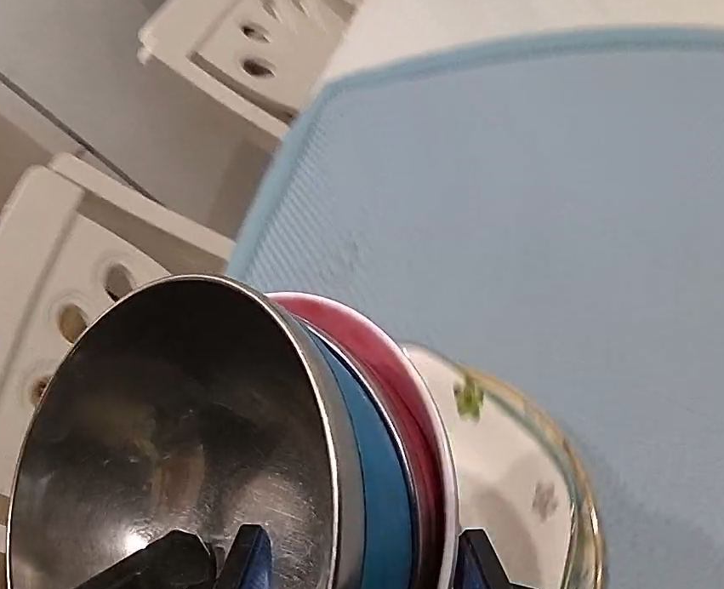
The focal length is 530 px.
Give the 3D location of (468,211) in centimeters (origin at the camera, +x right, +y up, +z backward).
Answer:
(6.4, 5.2, -31.1)

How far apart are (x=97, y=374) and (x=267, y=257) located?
24.5 centimetres

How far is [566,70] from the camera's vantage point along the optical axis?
1.124ft

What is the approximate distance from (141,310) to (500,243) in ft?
0.686

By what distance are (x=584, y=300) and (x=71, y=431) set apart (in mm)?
229

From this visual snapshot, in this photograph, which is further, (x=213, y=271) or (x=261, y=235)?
(x=213, y=271)

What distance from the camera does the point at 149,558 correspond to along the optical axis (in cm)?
11.7

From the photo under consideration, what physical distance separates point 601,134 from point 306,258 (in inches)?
8.37

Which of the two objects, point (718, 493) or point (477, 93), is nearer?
point (718, 493)

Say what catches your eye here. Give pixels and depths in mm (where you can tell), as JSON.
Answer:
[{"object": "blue-sided bowl", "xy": [385, 511]}, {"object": "bare steel bowl", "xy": [177, 418], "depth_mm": 139}, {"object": "white flowered dish", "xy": [526, 469]}, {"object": "red-sided bowl", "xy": [398, 358]}]

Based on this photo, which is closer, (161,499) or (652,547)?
(161,499)

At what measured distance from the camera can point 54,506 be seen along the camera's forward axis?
0.136 meters

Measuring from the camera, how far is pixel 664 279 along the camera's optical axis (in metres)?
0.228

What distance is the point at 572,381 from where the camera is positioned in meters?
0.224

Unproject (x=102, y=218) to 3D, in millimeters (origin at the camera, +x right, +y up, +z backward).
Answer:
(-235, 80, -437)

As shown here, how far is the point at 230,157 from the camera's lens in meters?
1.157

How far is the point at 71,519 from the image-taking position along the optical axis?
0.449 feet

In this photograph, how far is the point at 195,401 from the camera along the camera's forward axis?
13.7 cm
